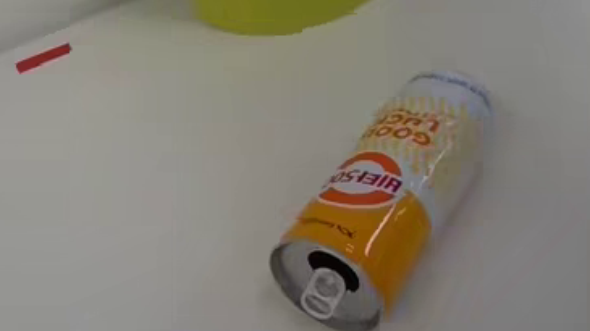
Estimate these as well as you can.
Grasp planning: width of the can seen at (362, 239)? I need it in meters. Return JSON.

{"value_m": 0.047}

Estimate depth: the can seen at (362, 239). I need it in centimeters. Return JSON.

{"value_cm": 24.1}

